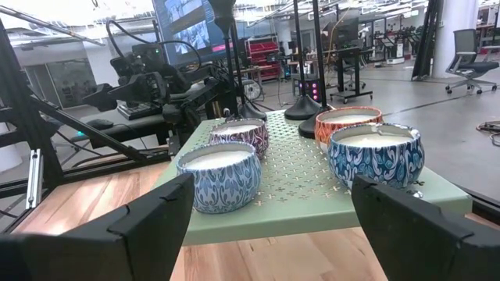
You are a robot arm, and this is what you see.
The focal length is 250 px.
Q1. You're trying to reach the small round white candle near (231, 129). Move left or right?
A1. left

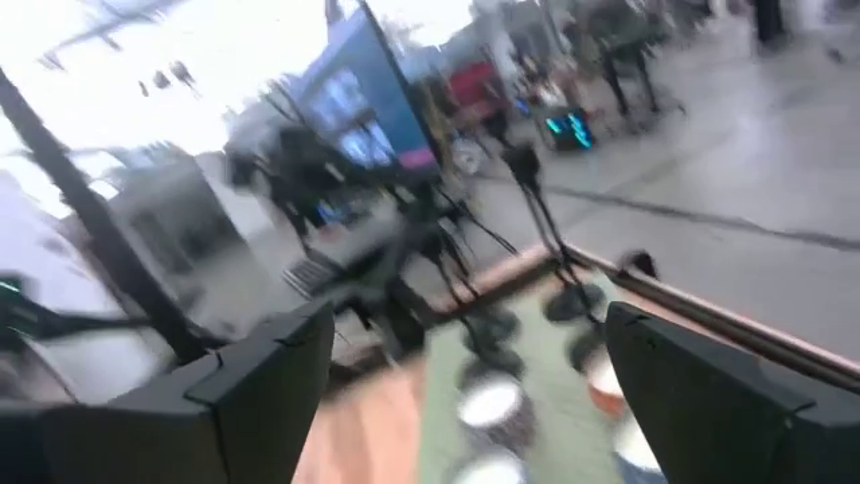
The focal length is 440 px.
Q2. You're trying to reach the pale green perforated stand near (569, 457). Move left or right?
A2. right

